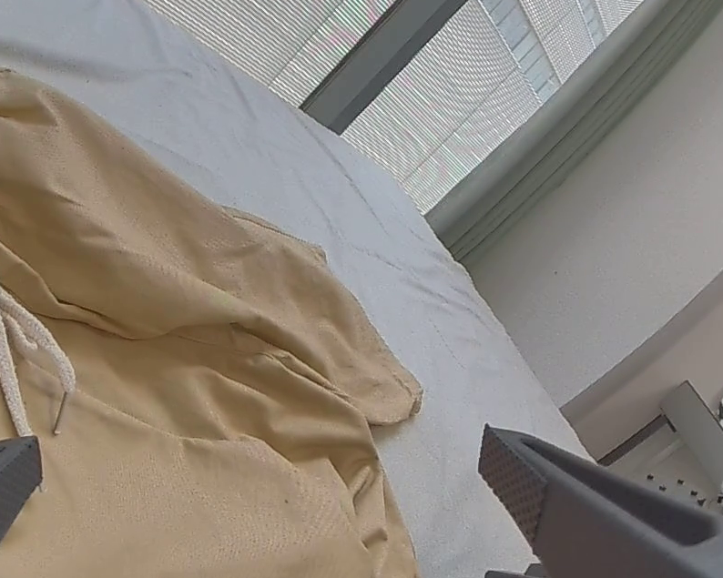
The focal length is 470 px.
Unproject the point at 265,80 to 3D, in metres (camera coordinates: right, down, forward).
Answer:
(-0.276, -0.629, 1.315)

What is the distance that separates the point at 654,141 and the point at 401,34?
4.370 ft

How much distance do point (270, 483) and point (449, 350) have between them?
54.3 cm

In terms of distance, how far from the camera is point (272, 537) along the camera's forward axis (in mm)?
217

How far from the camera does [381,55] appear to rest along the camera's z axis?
1349mm

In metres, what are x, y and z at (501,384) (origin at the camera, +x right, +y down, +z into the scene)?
(0.253, 0.173, 0.864)

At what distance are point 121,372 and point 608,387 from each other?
7.854ft

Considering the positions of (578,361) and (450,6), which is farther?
(578,361)

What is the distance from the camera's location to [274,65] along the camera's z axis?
129.6 cm

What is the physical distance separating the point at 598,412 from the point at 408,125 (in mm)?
1832

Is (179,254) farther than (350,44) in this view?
No

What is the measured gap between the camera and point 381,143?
1.642m

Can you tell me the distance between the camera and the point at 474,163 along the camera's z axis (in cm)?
196.6

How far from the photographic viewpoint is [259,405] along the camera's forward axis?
0.300m

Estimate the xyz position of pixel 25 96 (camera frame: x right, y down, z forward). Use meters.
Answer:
(-0.187, -0.105, 0.206)

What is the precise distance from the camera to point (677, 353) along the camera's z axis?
2.327 meters

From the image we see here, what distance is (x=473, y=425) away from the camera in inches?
24.29

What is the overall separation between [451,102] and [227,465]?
164.9cm

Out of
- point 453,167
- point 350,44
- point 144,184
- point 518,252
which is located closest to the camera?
point 144,184

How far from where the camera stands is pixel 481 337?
3.309 feet

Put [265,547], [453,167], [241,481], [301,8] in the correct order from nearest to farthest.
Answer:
[265,547] → [241,481] → [301,8] → [453,167]

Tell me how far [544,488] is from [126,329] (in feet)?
0.741

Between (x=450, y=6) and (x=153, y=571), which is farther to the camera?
(x=450, y=6)
